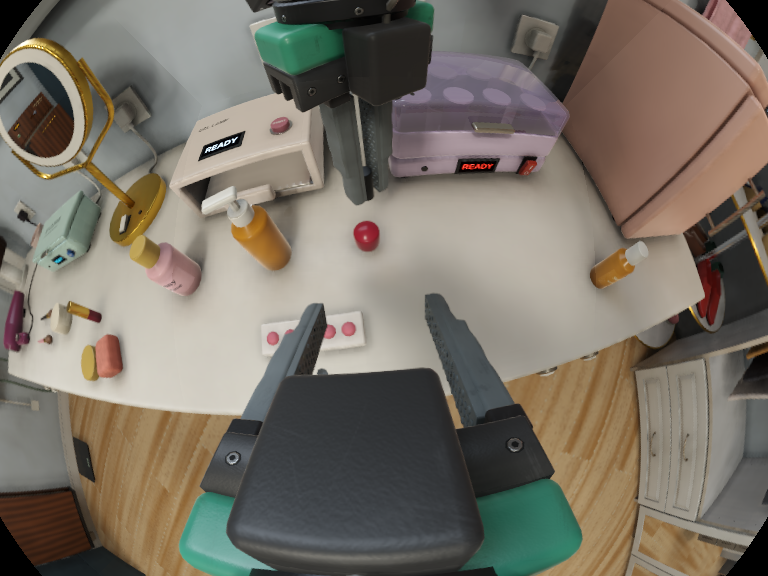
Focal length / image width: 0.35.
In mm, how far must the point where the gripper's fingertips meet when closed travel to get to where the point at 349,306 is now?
110

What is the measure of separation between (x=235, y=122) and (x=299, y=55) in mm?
283

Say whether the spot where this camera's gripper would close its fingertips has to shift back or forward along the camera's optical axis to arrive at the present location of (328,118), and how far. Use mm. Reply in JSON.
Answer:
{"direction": "back", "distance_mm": 38}

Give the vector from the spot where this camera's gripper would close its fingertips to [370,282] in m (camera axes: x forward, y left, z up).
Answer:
(0.114, 0.008, 0.020)

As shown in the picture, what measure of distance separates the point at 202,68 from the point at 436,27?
1.281 feet

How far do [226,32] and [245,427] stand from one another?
19.70 inches

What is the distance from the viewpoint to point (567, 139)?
35.3 centimetres

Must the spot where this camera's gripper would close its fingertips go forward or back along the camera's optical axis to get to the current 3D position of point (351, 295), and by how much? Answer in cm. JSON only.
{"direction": "forward", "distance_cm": 11.0}

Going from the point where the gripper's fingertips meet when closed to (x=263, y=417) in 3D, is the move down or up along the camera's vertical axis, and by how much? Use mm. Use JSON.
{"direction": "down", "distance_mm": 28}

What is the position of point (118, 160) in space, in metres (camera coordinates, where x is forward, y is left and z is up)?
(0.348, 0.605, 0.291)

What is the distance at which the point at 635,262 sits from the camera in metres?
0.204

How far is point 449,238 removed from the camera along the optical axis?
0.973 ft

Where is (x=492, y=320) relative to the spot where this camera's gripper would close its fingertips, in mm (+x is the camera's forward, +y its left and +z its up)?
(97, -119, -20)

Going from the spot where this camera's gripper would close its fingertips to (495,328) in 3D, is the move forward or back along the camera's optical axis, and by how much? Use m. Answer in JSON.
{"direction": "forward", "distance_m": 0.094}

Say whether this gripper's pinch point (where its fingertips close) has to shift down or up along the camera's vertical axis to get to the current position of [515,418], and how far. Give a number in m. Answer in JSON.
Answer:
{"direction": "down", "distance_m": 0.019}

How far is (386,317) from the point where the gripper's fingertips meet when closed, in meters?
0.103

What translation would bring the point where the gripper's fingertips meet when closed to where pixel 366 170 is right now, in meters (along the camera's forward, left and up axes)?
(0.027, 0.008, 0.105)

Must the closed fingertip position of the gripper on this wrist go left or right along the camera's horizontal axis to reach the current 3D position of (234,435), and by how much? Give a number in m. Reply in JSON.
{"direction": "left", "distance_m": 0.034}

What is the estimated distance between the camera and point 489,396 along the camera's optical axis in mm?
78

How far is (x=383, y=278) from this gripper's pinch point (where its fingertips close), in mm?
117
